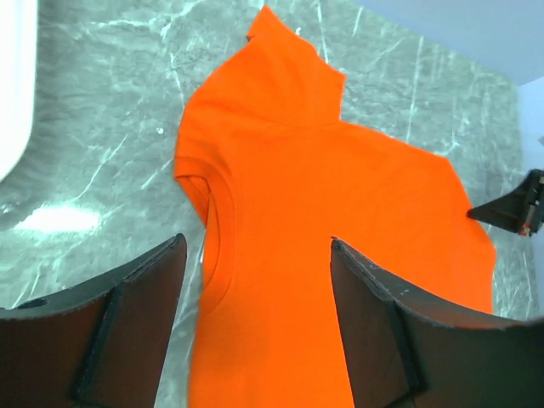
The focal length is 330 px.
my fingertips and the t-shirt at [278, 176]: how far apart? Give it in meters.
Roughly 0.270 m
